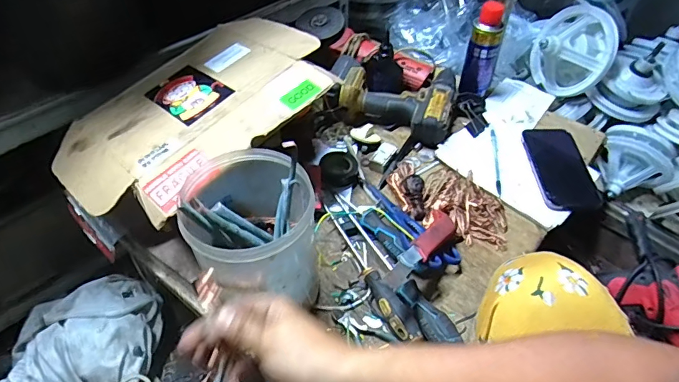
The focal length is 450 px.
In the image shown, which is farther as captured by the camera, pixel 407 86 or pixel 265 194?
pixel 407 86

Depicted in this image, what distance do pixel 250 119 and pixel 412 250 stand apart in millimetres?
249

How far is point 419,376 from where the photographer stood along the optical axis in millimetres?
307

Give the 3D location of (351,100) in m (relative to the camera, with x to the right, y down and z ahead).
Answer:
(0.020, -0.151, 0.750)

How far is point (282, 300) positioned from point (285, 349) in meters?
0.05

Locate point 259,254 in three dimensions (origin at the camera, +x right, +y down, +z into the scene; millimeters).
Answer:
(-74, 59, 415)

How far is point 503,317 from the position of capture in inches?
15.69

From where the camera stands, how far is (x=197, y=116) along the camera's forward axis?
0.58m

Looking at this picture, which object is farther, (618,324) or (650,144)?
(650,144)

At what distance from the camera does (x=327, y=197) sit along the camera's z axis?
66.7 cm

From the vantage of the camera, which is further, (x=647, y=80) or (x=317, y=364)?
(x=647, y=80)

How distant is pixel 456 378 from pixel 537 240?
37.7cm

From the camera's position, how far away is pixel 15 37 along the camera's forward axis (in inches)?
25.25

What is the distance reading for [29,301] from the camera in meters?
0.85

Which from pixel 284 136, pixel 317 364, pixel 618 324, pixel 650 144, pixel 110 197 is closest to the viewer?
pixel 317 364

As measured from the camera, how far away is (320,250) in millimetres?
612

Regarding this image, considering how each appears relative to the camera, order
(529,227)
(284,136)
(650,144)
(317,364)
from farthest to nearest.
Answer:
(650,144)
(284,136)
(529,227)
(317,364)

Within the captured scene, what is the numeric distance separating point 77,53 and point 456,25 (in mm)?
755

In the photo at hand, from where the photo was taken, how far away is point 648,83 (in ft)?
2.67

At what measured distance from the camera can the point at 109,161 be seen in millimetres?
547

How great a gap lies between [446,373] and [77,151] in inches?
21.16

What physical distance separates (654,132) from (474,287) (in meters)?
0.50

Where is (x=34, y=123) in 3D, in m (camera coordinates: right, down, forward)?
(-0.469, -0.104, 0.694)
